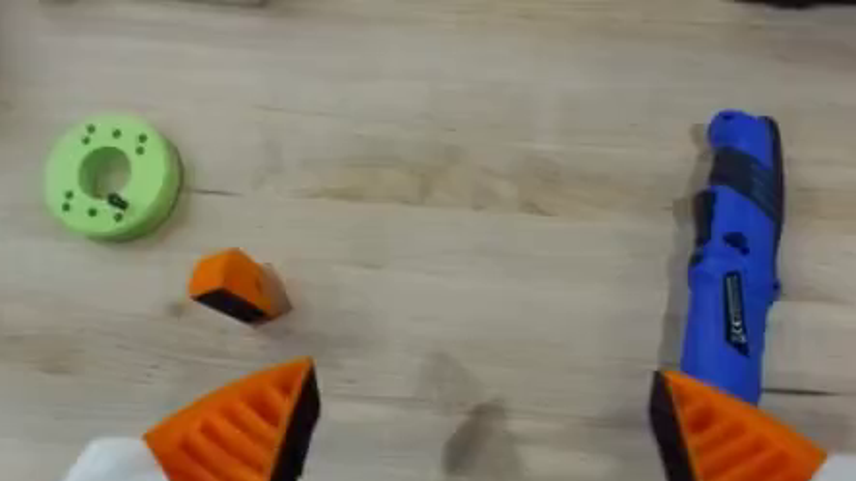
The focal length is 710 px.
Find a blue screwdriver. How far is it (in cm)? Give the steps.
Pixel: (731, 252)
Endpoints: (694, 252), (775, 260)
Size in pixels = sqrt((775 - 694)^2 + (260 - 252)^2) = 81 px
True size: about 4.7 cm
Depth = focal length * true size / size in pixels = 710 * 4.7 / 81 = 41.2 cm
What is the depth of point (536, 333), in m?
0.462
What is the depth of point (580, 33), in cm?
49.3
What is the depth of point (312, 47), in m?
0.507
